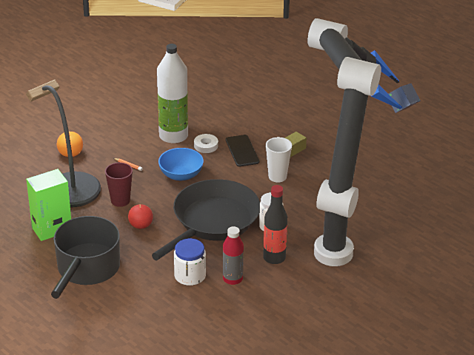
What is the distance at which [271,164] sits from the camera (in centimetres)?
355.5

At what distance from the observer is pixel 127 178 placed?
3432 mm

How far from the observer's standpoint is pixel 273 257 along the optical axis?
10.811 feet

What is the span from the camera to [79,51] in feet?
13.60

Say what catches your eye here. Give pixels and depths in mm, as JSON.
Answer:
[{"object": "pot", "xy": [86, 251], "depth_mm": 3335}, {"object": "box", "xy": [404, 97], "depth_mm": 3543}]

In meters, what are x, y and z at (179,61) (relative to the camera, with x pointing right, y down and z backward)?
(-0.166, -0.337, -3.603)

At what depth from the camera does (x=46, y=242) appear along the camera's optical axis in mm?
3371

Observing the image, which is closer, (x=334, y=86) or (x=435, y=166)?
(x=435, y=166)

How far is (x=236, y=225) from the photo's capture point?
11.255ft

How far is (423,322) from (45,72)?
157.7 centimetres

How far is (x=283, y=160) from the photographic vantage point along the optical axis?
3.54 m

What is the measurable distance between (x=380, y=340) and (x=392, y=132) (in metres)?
0.90

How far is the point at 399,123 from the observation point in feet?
12.57

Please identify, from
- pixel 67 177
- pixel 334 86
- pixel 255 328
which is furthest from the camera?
pixel 334 86

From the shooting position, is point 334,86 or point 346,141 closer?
point 346,141

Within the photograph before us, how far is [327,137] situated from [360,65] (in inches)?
28.24

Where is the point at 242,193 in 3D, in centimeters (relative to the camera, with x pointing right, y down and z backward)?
(1.6, 4.5, -350.7)

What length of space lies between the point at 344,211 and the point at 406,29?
128.3 cm
